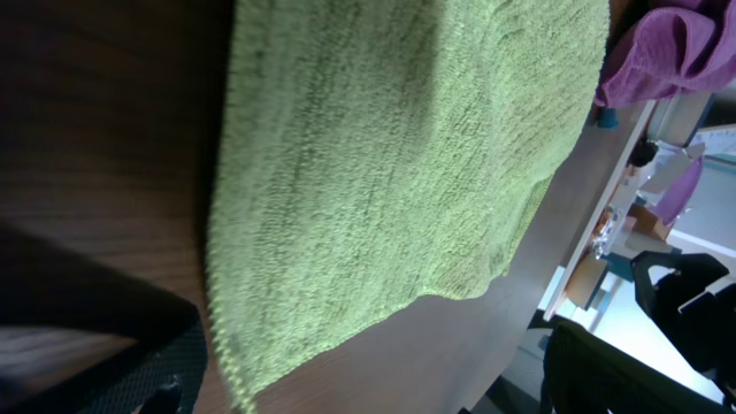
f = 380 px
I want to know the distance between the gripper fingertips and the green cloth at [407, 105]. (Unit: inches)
3.0 in
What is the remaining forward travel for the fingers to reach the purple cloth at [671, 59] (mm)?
293 mm
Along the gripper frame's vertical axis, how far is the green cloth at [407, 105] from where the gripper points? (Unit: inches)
up 1.9 in
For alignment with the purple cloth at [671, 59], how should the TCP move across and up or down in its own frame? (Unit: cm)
right 27.4 cm and up 4.6 cm
